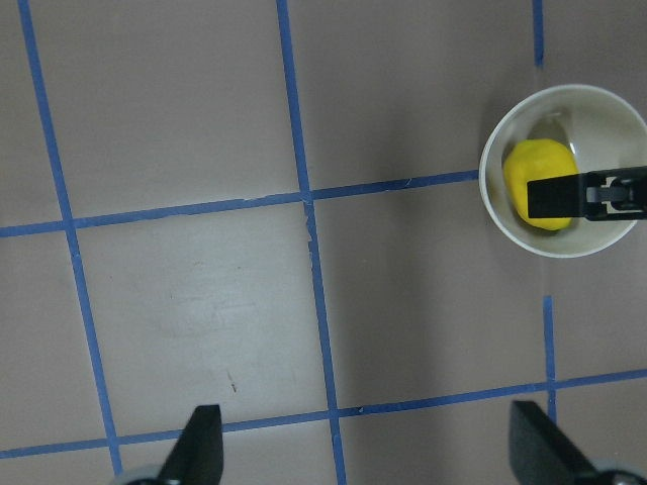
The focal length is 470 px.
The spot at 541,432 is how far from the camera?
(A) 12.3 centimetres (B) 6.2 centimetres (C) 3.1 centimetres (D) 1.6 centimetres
A
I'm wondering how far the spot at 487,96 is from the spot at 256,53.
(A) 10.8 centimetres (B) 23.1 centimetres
B
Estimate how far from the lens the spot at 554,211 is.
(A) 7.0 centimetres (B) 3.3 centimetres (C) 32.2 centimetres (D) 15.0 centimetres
C
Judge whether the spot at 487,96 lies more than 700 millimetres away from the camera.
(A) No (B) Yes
A
